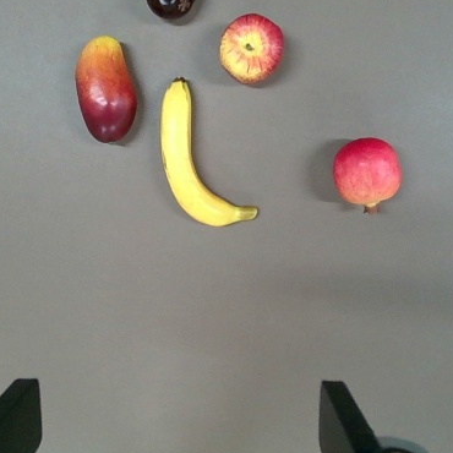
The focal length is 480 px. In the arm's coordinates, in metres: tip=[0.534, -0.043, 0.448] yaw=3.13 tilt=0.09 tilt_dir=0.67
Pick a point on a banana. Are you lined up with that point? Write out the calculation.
Banana: pixel (194, 196)
Where the gripper would land: (227, 225)
Error right in the picture ≈ -0.039 m
Error up in the picture ≈ 0.039 m
Picture right, in the arm's axes = (cos(yaw), sin(yaw)) = (cos(3.13), sin(3.13)) = (-1.000, 0.012)
Picture up, in the arm's axes = (-sin(yaw), cos(yaw)) = (-0.012, -1.000)
Move = error right · picture right + error up · picture up = -0.039 · (-1.000, 0.012) + 0.039 · (-0.012, -1.000) = (0.039, -0.039) m
Goal = tip + move = (0.534, -0.043) + (0.039, -0.039) = (0.573, -0.082) m
Distance to move = √(0.039² + (-0.039)²) = 0.055 m
Lined up (within 0.02 m)? 0.055 ≥ 0.02, so no
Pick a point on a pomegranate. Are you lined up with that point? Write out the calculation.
Pomegranate: pixel (367, 169)
Where the gripper would land: (227, 225)
Error right in the picture ≈ 0.156 m
Error up in the picture ≈ 0.069 m
Picture right, in the arm's axes = (cos(yaw), sin(yaw)) = (cos(3.13), sin(3.13)) = (-1.000, 0.012)
Picture up, in the arm's axes = (-sin(yaw), cos(yaw)) = (-0.012, -1.000)
Move = error right · picture right + error up · picture up = 0.156 · (-1.000, 0.012) + 0.069 · (-0.012, -1.000) = (-0.157, -0.067) m
Goal = tip + move = (0.534, -0.043) + (-0.157, -0.067) = (0.377, -0.110) m
Distance to move = √((-0.157)² + (-0.067)²) = 0.171 m
Lined up (within 0.02 m)? 0.171 ≥ 0.02, so no
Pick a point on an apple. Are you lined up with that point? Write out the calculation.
Apple: pixel (252, 41)
Where the gripper would land: (227, 225)
Error right in the picture ≈ 0.032 m
Error up in the picture ≈ 0.208 m
Picture right, in the arm's axes = (cos(yaw), sin(yaw)) = (cos(3.13), sin(3.13)) = (-1.000, 0.012)
Picture up, in the arm's axes = (-sin(yaw), cos(yaw)) = (-0.012, -1.000)
Move = error right · picture right + error up · picture up = 0.032 · (-1.000, 0.012) + 0.208 · (-0.012, -1.000) = (-0.034, -0.208) m
Goal = tip + move = (0.534, -0.043) + (-0.034, -0.208) = (0.500, -0.251) m
Distance to move = √((-0.034)² + (-0.208)²) = 0.211 m
Lined up (within 0.02 m)? 0.211 ≥ 0.02, so no
